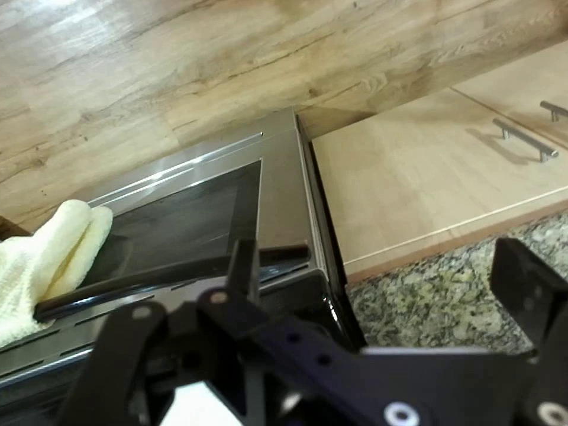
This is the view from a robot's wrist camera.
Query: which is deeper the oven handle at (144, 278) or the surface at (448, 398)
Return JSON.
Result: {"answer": "oven handle at (144, 278)"}
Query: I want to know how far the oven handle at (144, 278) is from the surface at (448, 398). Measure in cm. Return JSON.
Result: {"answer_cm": 51.5}
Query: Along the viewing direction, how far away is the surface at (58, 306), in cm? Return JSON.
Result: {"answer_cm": 56.3}
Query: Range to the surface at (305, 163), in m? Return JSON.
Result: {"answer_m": 0.847}
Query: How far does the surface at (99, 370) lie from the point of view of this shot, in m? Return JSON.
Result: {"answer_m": 0.090}
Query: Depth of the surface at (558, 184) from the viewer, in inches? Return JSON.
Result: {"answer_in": 23.8}
